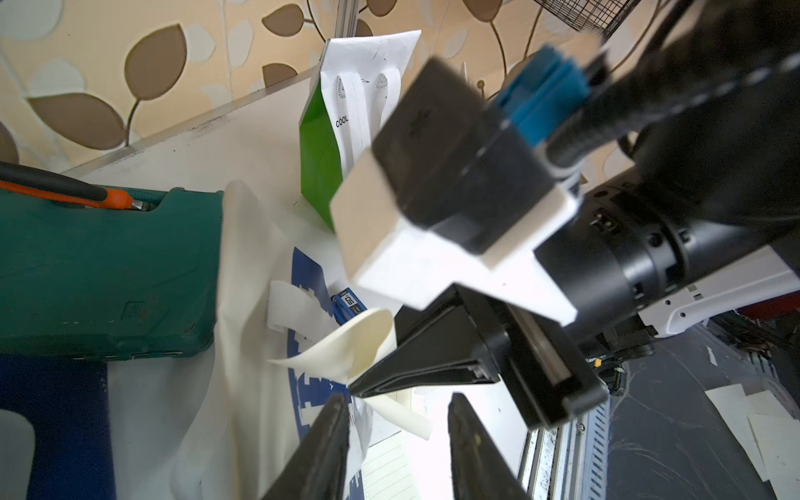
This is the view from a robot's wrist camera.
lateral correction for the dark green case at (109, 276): Left
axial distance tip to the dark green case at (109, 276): 180 mm
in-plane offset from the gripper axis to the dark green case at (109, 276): 296 mm left, 64 mm down
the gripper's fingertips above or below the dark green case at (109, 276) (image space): Below
